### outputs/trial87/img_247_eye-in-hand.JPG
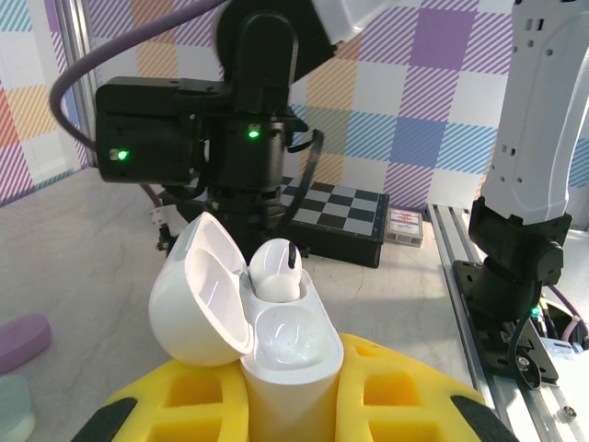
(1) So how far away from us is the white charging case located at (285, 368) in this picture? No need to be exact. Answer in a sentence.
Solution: From the viewpoint of this photo, the white charging case located at (285, 368) is 66 millimeters away.
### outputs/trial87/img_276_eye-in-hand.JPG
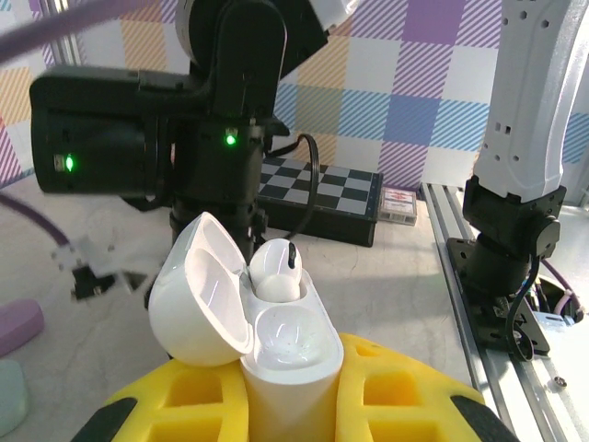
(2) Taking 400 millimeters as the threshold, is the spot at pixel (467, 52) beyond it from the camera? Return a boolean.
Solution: True
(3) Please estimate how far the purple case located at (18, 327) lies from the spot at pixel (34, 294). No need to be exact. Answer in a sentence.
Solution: The actual distance between the purple case located at (18, 327) and the spot at pixel (34, 294) is close to 78 millimeters.
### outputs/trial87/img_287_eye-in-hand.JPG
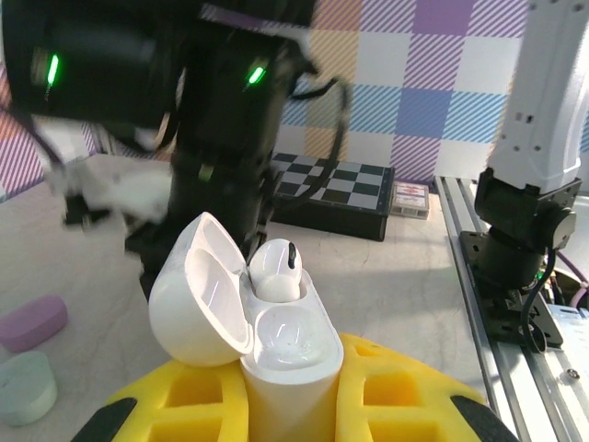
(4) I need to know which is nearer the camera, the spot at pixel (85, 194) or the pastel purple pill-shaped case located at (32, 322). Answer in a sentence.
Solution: The spot at pixel (85, 194) and the pastel purple pill-shaped case located at (32, 322) differ in depth, and the closer of them is the spot at pixel (85, 194).
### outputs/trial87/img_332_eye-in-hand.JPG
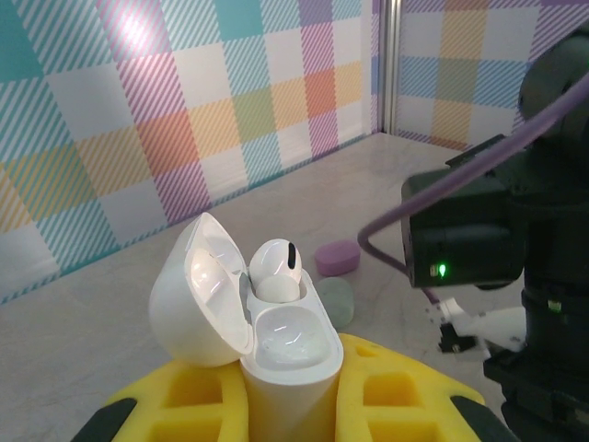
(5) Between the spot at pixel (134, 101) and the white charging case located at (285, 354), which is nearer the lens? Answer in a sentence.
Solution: Looking at the white charging case located at (285, 354) and the spot at pixel (134, 101), what sits nearer the lens is the white charging case located at (285, 354).
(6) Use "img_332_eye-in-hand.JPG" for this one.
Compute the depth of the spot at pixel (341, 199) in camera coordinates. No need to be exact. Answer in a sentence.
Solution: In camera coordinates, the spot at pixel (341, 199) has a depth of 623 millimeters.
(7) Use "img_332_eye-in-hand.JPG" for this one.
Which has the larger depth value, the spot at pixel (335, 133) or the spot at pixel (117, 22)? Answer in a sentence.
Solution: Comparing how far the spot at pixel (335, 133) and the spot at pixel (117, 22) are from the camera, the farther is the spot at pixel (335, 133).
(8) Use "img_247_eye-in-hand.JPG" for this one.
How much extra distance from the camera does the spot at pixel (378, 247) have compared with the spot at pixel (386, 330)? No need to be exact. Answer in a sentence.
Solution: Compared with the spot at pixel (386, 330), the spot at pixel (378, 247) is farther from the lens by 103 millimeters.
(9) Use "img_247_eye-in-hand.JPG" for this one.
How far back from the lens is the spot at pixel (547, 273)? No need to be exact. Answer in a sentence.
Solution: The estimated depth of the spot at pixel (547, 273) from the camera is 359 millimeters.
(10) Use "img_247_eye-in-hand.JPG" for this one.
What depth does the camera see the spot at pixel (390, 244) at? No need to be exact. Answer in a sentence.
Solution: The camera's distance to the spot at pixel (390, 244) comes out to 575 millimeters.
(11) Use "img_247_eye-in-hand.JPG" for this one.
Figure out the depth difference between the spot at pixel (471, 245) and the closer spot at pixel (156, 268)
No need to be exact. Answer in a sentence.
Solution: How much farther the spot at pixel (471, 245) is than the spot at pixel (156, 268) from the camera: 114 millimeters.
